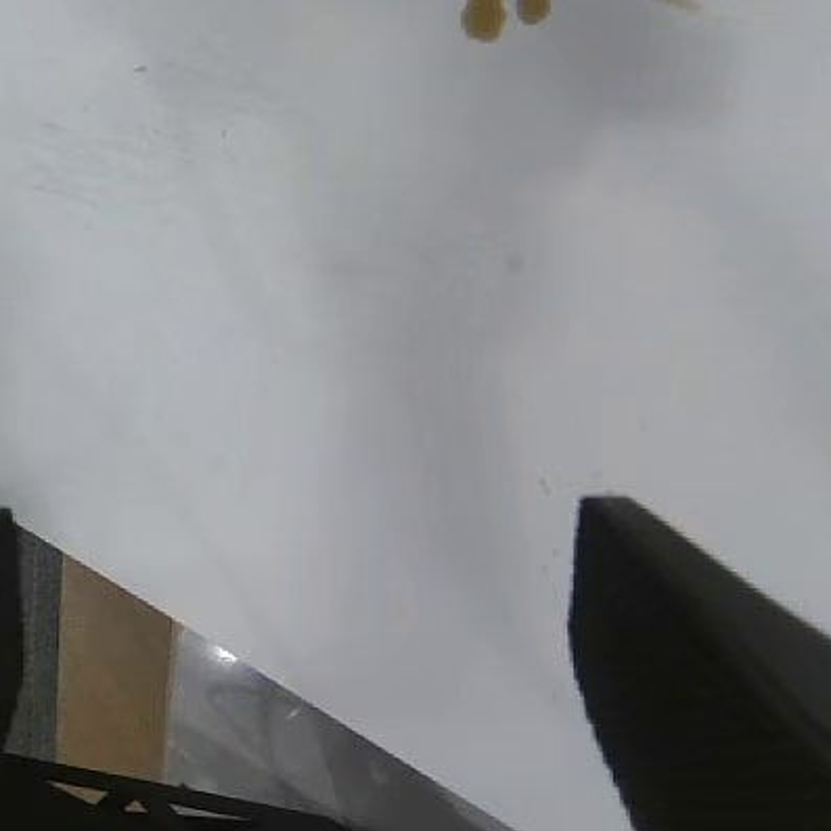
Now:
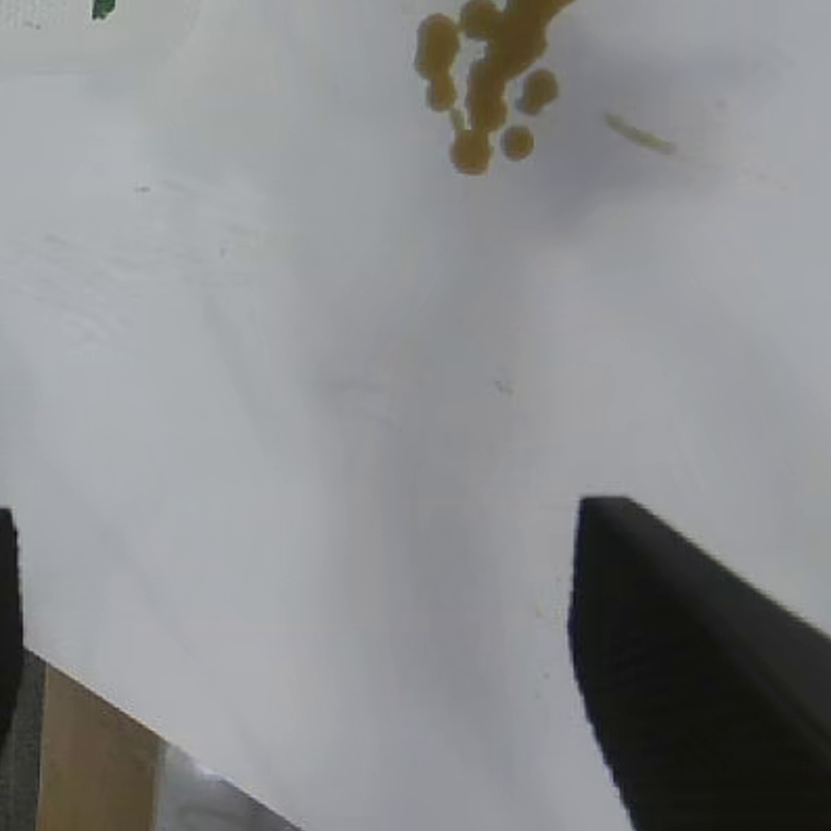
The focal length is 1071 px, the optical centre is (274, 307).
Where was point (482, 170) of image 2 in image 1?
[495, 36]
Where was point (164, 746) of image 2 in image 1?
[177, 628]
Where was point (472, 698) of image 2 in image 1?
[482, 576]
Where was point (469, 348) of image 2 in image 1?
[481, 226]
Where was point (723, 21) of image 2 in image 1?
out of view
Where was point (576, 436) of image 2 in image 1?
[591, 313]
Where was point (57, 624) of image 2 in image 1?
[68, 513]
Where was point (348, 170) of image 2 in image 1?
[354, 41]
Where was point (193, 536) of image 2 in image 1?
[201, 424]
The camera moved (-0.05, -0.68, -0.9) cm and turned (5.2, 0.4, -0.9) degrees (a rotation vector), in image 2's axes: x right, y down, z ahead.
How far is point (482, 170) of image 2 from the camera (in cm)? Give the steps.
In image 1: (495, 36)
Lens distortion: small
Corrected for the turn = (495, 36) rotated by (-5.2, -0.4, 0.9) degrees = (487, 141)
Parallax in y = 141 − 170 = -29 px
Pixels from centre = 141 − 307 = -166 px
Depth = (focal length × move down − pixels from centre × move ahead) ÷ parallax = (1071 × (-0.68) − (-166) × (-0.9)) ÷ (-29) = (-728.28 − 149.4) ÷ (-29) = -877.68 ÷ (-29) = 30.3 cm
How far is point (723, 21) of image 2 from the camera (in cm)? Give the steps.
In image 1: out of view, so can't triangulate
Depth by eye ≈ 26.9 cm
